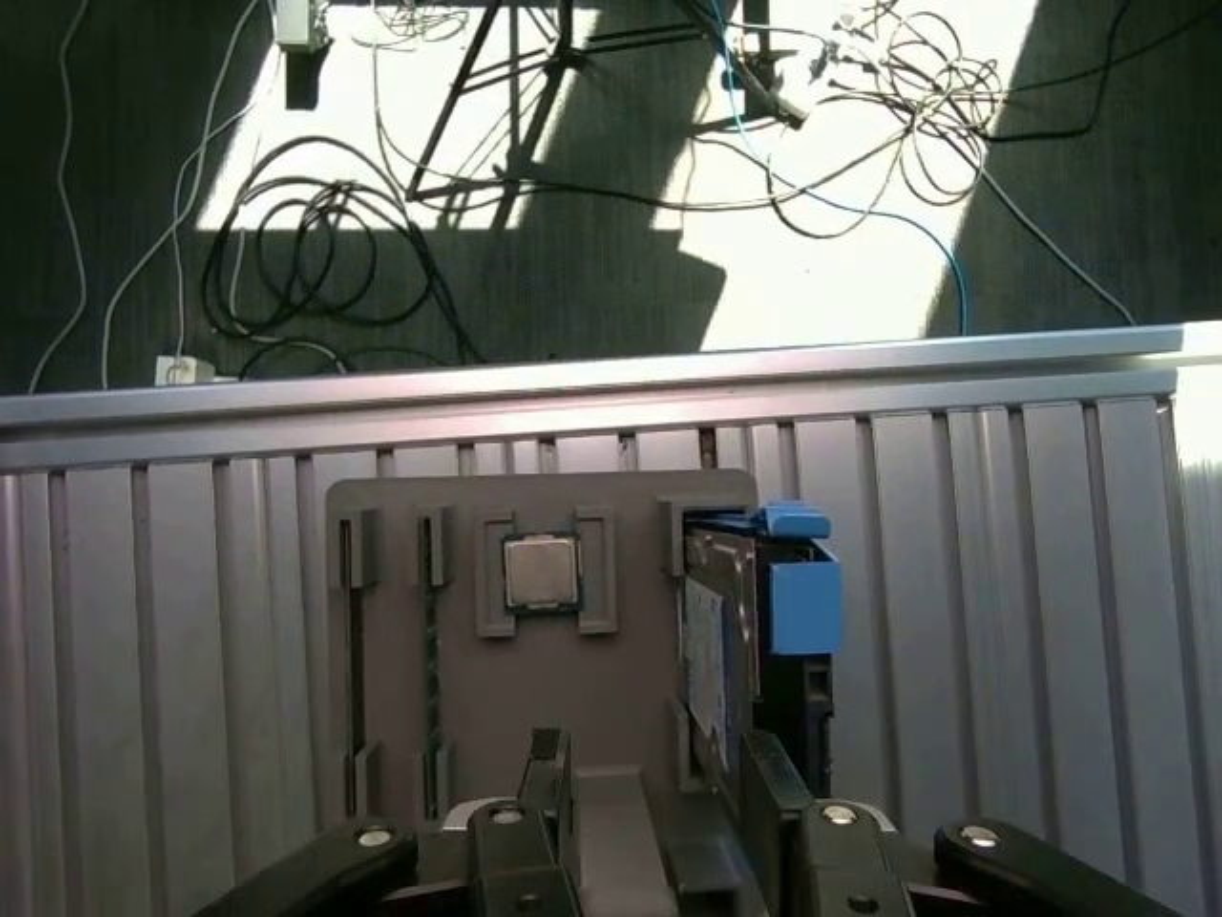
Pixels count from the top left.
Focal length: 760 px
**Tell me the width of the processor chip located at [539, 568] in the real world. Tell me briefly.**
Something like 3.4 cm.

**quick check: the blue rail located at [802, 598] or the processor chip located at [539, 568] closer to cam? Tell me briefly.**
Should be the blue rail.

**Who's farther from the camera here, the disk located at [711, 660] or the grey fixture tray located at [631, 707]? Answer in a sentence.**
The more distant is the grey fixture tray.

